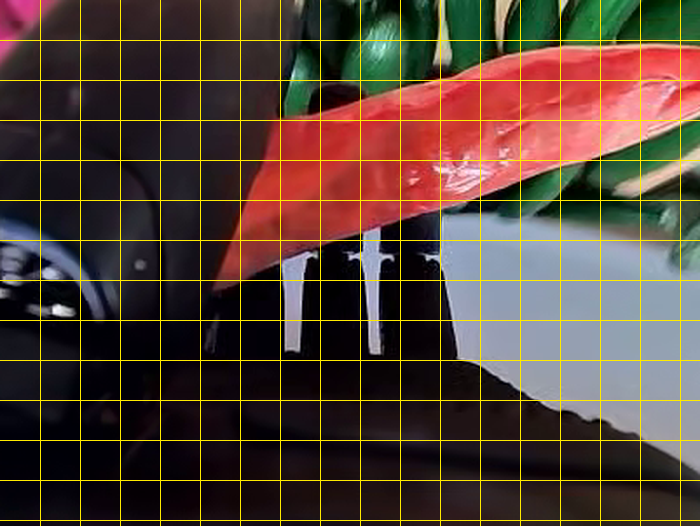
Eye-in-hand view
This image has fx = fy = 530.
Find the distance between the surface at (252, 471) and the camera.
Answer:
0.053 m.
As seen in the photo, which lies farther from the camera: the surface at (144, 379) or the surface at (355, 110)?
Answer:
The surface at (355, 110).
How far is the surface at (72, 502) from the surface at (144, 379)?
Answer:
0.015 m.
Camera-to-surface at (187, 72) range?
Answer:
0.065 m.
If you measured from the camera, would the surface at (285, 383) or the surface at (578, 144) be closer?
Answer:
The surface at (285, 383).
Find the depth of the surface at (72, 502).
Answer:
0.047 m.
